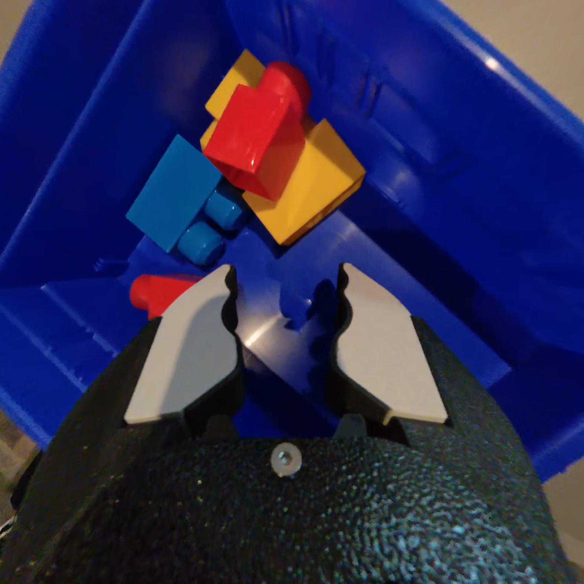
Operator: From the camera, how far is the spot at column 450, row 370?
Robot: The camera is 7.4 centimetres from the spot at column 450, row 370.
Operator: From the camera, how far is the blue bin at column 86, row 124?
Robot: The camera is 11.5 centimetres from the blue bin at column 86, row 124.
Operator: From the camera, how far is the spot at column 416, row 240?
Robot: The camera is 16.9 centimetres from the spot at column 416, row 240.
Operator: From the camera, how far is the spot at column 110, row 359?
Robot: The camera is 15.5 centimetres from the spot at column 110, row 359.
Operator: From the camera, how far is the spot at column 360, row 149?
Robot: The camera is 14.1 centimetres from the spot at column 360, row 149.
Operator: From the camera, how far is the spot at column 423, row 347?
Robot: The camera is 8.2 centimetres from the spot at column 423, row 347.
